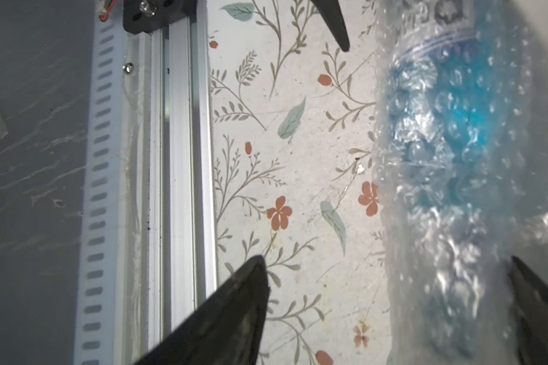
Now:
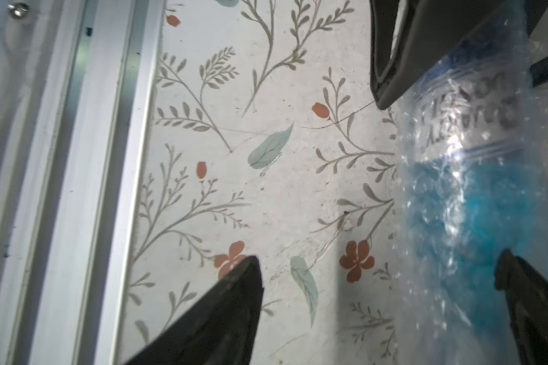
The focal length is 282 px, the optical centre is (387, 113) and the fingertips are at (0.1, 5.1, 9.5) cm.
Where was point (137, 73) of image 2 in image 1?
[198, 89]
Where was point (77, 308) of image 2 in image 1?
[191, 258]
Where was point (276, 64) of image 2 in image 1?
[286, 53]
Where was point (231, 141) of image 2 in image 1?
[264, 121]
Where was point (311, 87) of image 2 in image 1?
[314, 63]
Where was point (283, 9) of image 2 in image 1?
[284, 8]
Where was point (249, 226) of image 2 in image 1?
[286, 183]
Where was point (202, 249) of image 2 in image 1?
[258, 206]
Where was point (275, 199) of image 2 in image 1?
[302, 159]
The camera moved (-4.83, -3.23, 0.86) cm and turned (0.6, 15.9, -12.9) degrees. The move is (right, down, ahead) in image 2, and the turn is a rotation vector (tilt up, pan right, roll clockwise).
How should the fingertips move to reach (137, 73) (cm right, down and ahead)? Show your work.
In image 1: (198, 89)
Lens distortion: small
Without the rotation = (198, 89) rotated by (-0.6, -15.9, 12.9) degrees = (70, 22)
Disparity in x = 70 - 137 = -67 px
Pixels from centre = 70 - 387 = -317 px
Depth = (focal length * move right - pixels from centre * move ahead) / disparity = (282 * (-4.83) - (-317) * 0.86) / (-67) = (-1362.06 - (-272.62)) / (-67) = -1089.44 / (-67) = 16.3 cm
Right of the camera = (x - centre x) * depth / focal length = (137 - 387) * 16.3 / 282 = -14.5 cm
Down from the camera = (y - centre y) * depth / focal length = (73 - 113) * 16.3 / 282 = -2.3 cm
From the fingertips = (right, down, depth) - fingertips = (-14.5, -2.3, 16.3) - (0.1, 5.1, 9.5) = (-14.6, -7.4, 6.8) cm
Between the fingers? no
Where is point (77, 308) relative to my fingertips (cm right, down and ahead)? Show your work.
In image 1: (191, 258)
Lens distortion: small
Without the rotation = (191, 258) rotated by (-0.6, -15.9, 12.9) degrees = (-1, 235)
Disparity in x = -1 - 77 = -78 px
Pixels from centre = -1 - 387 = -388 px
Depth = (focal length * move right - pixels from centre * move ahead) / disparity = (282 * (-4.83) - (-388) * 0.86) / (-78) = (-1362.06 - (-333.68)) / (-78) = -1028.38 / (-78) = 13.2 cm
Right of the camera: about -14.6 cm
Down from the camera: about 8.6 cm
From the fingertips = (right, down, depth) - fingertips = (-14.6, 8.6, 13.2) - (0.1, 5.1, 9.5) = (-14.7, 3.5, 3.7) cm
Between the fingers? no
